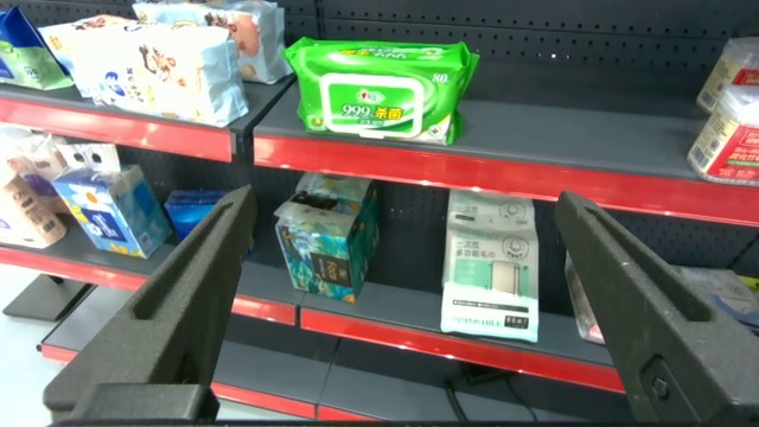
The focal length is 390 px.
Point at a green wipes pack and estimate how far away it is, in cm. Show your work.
Pixel: (383, 88)
Opposite edges: (300, 88), (463, 93)
Size in pixels = √((463 − 300)² + (93 − 88)²) = 163 px
Actual size ≈ 17.8 cm
Distance = focal length × actual size ÷ size in pixels = 390 × 17.8 ÷ 163 = 42.6 cm
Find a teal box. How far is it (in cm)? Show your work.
Pixel: (109, 197)
Opposite edges: (91, 169), (149, 254)
Size in pixels = √((149 − 91)² + (254 − 169)²) = 103 px
Actual size ≈ 19.0 cm
Distance = focal length × actual size ÷ size in pixels = 390 × 19.0 ÷ 103 = 71.9 cm
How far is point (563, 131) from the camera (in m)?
0.485
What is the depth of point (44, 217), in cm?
81.4
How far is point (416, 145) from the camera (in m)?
0.457
